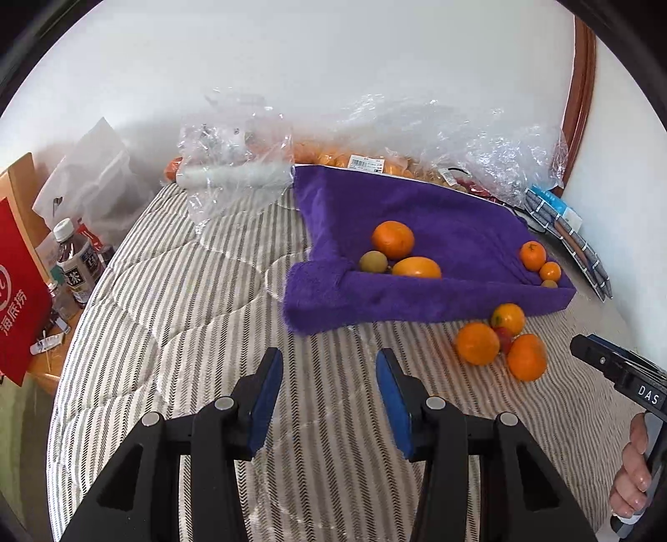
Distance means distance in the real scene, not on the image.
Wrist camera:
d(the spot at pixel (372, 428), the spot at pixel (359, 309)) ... 0.08 m.
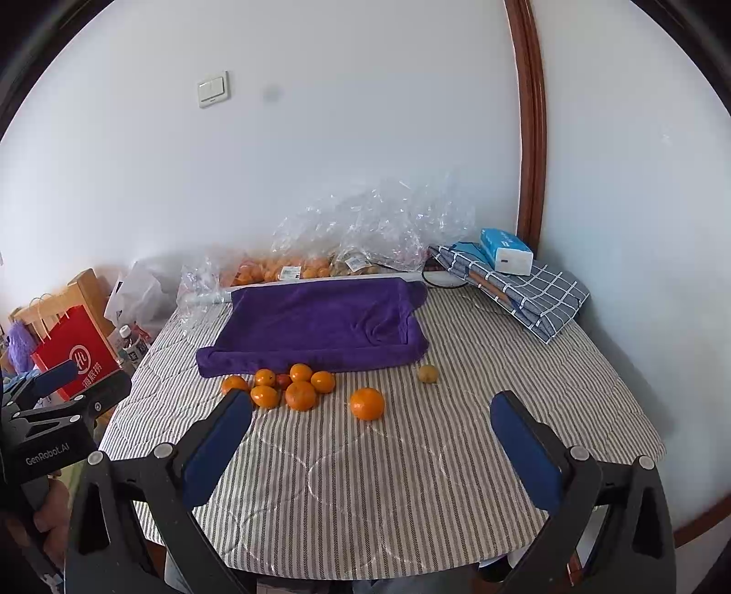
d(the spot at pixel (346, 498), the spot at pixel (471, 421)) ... 0.18 m.
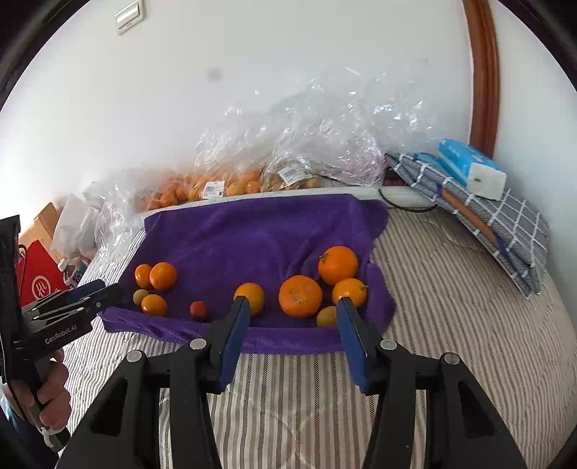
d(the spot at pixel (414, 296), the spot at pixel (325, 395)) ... 0.14 m.
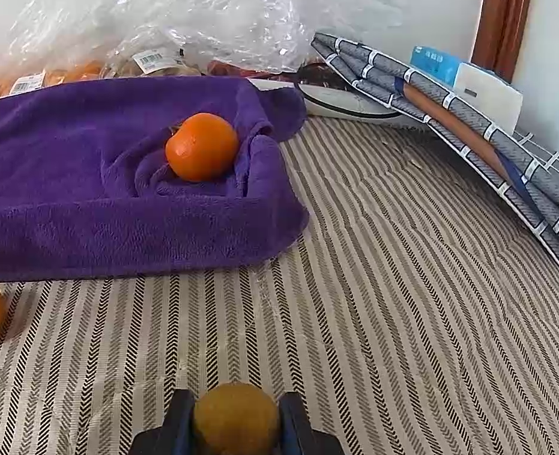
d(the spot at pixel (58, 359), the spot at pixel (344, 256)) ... 0.14 m.
